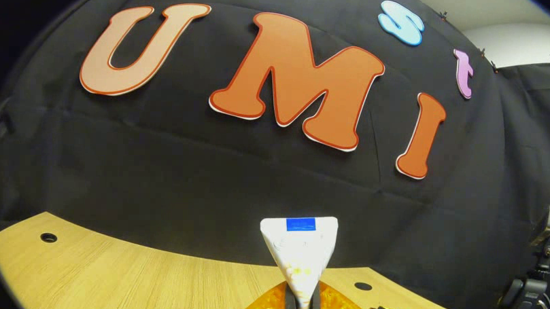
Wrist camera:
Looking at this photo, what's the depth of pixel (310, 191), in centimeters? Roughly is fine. around 53 cm
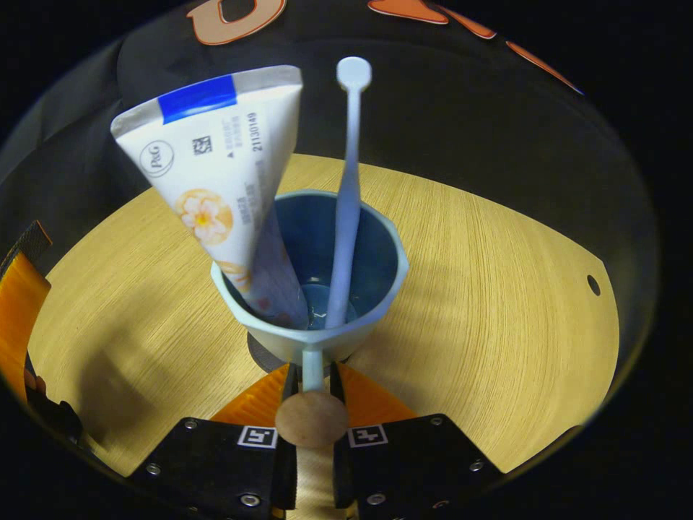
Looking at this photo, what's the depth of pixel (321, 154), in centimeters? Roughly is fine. around 41 cm
